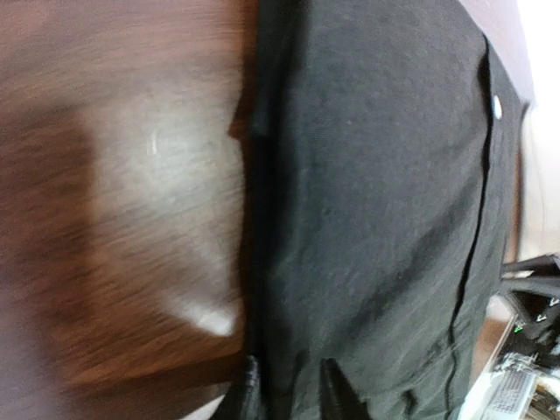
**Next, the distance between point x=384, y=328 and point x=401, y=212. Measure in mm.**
53 mm

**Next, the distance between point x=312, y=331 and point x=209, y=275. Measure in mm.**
43 mm

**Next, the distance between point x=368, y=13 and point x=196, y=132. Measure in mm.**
92 mm

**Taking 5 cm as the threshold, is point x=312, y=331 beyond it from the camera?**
yes

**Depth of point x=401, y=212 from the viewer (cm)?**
12.4 cm

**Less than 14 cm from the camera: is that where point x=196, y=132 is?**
yes

